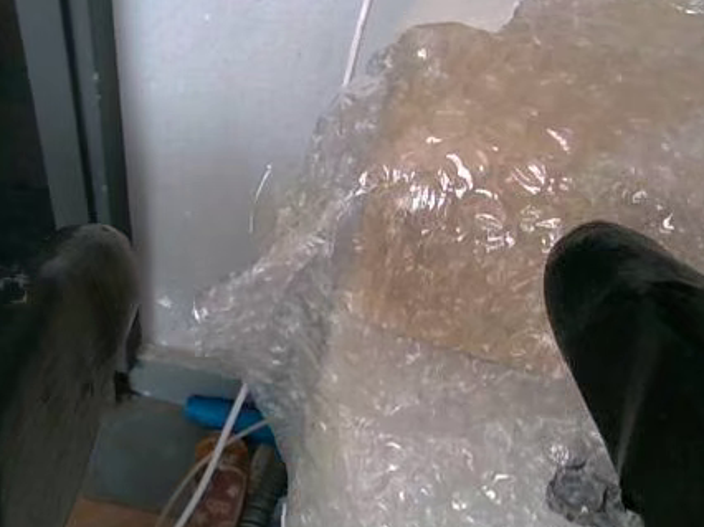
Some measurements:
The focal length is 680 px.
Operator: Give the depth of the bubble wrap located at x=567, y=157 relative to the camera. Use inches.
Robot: 5.5
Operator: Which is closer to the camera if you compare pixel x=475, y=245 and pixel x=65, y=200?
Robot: pixel x=475, y=245
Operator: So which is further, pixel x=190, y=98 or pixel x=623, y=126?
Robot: pixel x=190, y=98
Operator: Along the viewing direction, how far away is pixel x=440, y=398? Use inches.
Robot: 6.5
